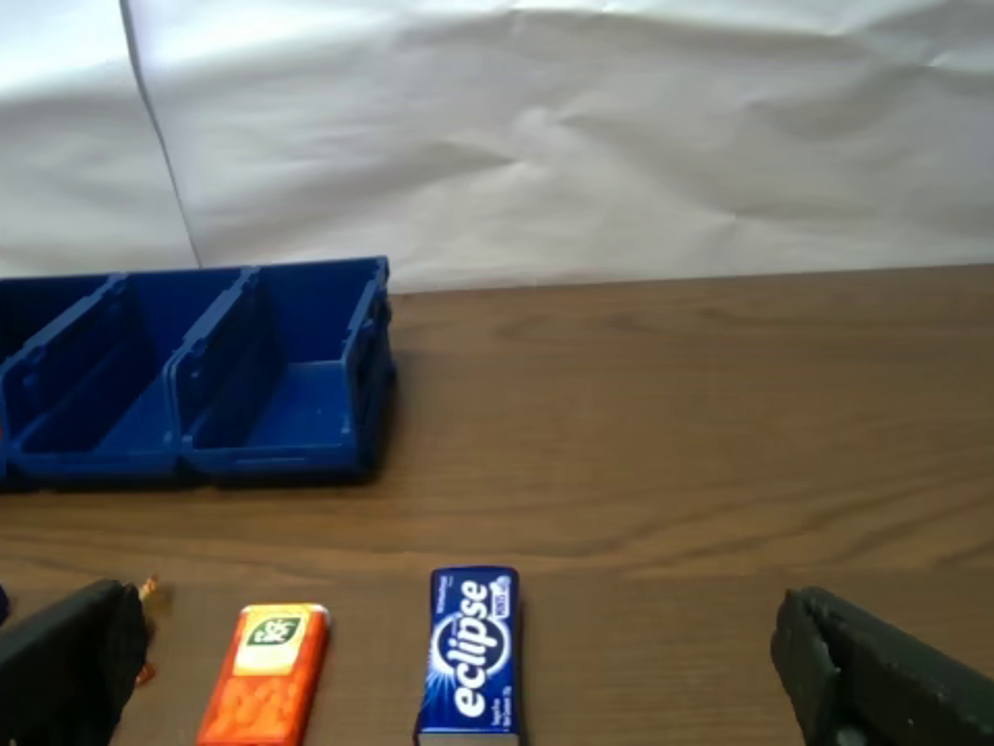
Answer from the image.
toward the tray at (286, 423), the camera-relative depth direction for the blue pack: farther
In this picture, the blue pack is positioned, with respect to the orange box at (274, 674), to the right.
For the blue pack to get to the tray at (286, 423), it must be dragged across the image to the left.
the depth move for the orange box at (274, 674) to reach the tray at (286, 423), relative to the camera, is farther
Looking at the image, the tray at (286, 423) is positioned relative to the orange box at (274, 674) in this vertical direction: up.
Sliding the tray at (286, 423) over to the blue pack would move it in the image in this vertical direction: down.
